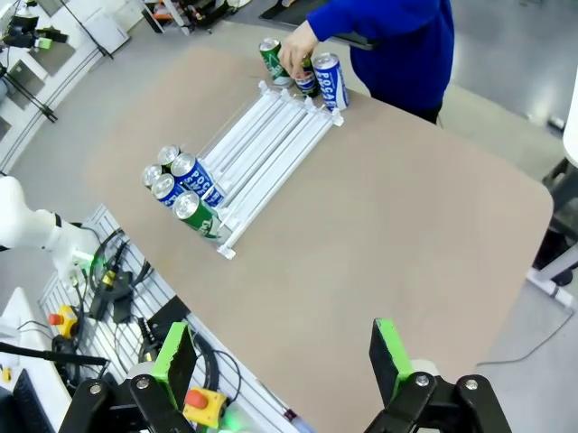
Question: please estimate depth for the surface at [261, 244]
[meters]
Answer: 0.623 m

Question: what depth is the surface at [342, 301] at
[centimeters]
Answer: 53.5 cm

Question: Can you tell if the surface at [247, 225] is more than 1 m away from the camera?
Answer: no

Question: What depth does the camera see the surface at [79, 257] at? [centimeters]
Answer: 86.5 cm

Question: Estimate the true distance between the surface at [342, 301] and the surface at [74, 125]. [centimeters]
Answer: 341.8 cm

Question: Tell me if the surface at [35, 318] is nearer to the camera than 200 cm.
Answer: yes

